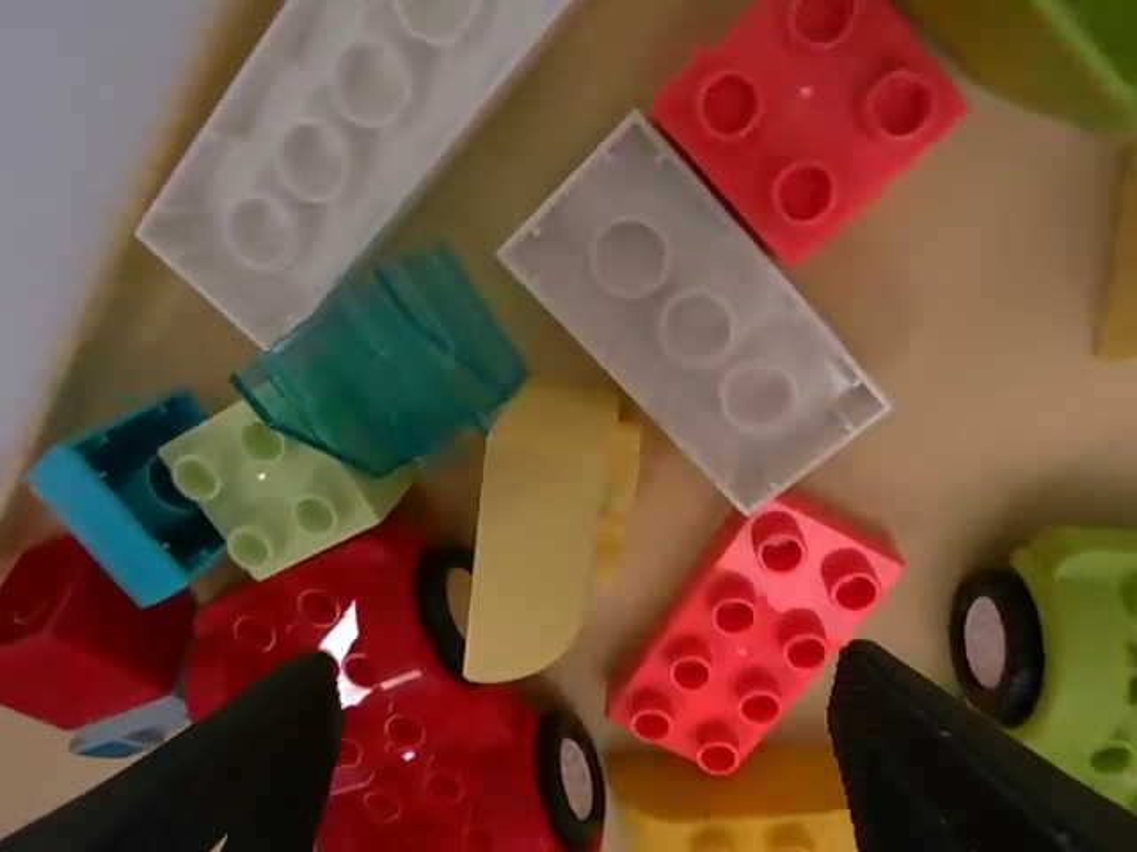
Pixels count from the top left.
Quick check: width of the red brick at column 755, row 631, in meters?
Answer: 0.032 m
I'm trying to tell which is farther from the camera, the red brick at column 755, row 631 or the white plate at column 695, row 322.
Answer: The red brick
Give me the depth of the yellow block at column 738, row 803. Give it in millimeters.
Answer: 150 mm
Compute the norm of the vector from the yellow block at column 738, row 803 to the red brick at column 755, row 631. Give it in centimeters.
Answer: 4.2 cm
